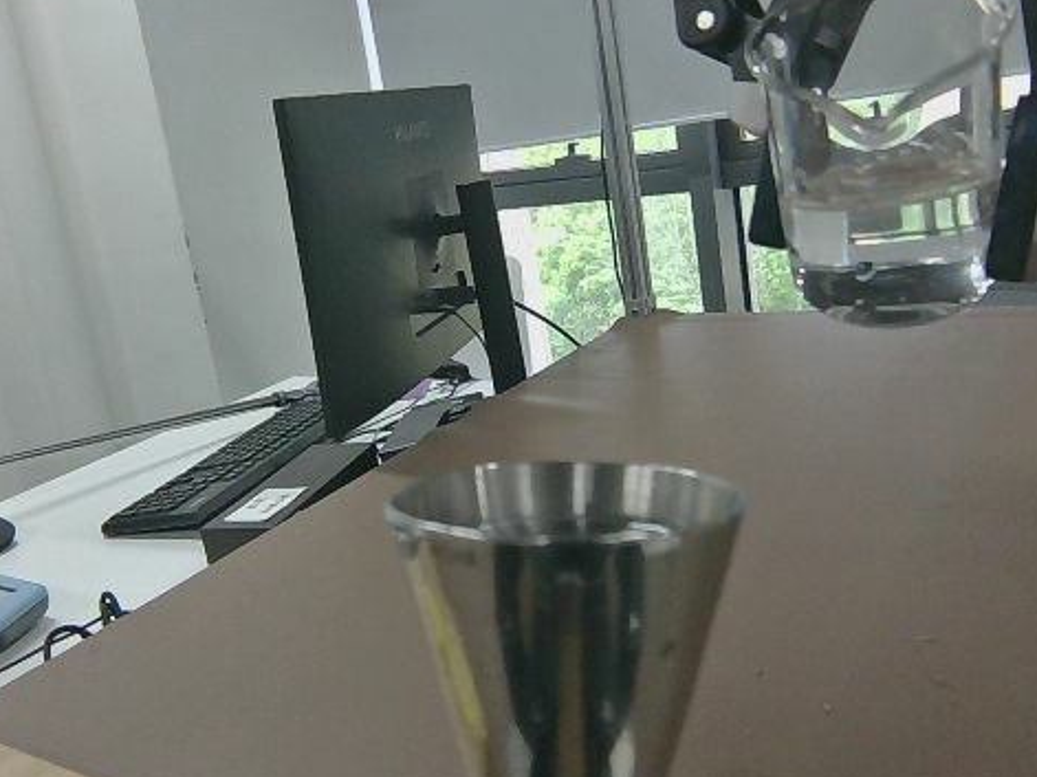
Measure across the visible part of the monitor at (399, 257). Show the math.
Actual size ≈ 31.4 cm
Endpoints: (370, 94), (422, 380)
Size in pixels = sqrt((422 - 370)^2 + (380 - 94)^2) = 291 px
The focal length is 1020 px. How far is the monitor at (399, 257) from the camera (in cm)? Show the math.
Depth = focal length * actual size / size in pixels = 1020 * 31.4 / 291 = 110.1 cm
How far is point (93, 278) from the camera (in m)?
2.560
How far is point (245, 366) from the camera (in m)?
2.555
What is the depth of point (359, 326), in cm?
100.4
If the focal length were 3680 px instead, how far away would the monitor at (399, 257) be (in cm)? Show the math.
Depth = focal length * actual size / size in pixels = 3680 * 31.4 / 291 = 397.1 cm
